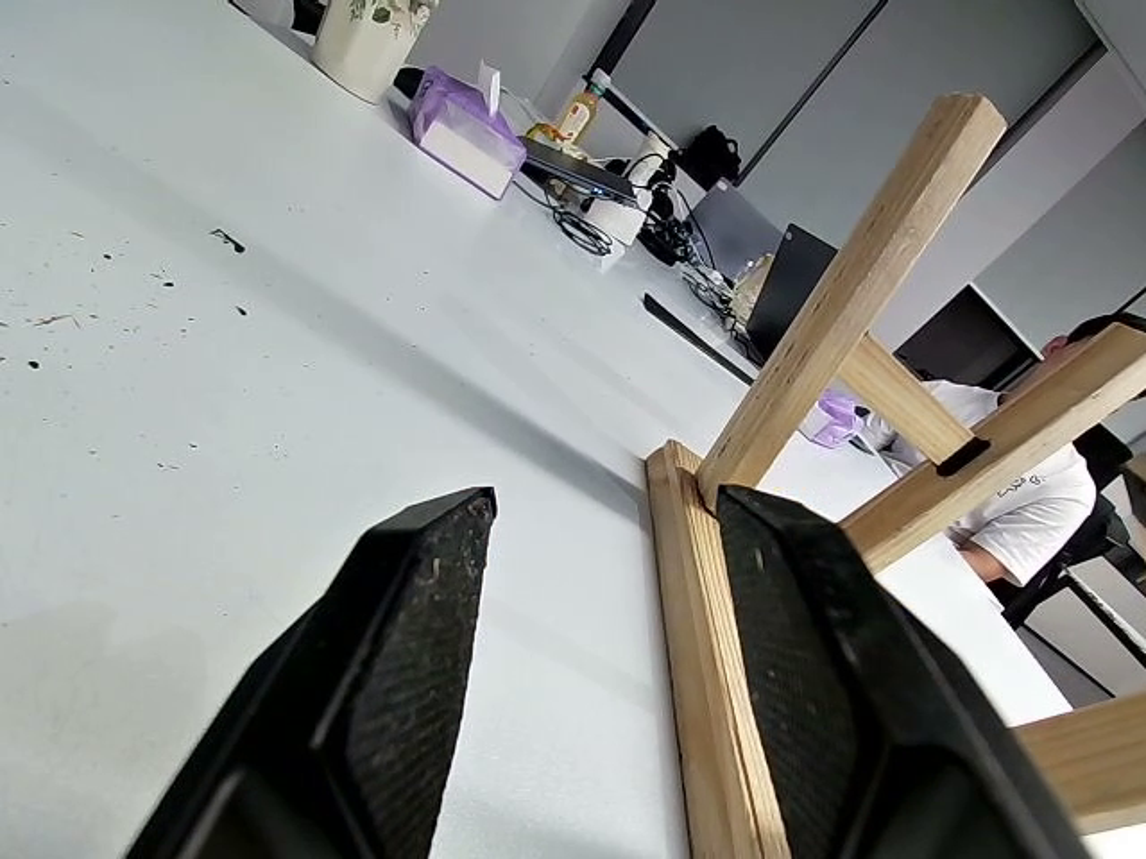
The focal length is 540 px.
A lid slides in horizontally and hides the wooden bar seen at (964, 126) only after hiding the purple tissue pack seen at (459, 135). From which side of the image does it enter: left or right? Left
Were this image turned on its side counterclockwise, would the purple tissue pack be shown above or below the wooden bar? Below
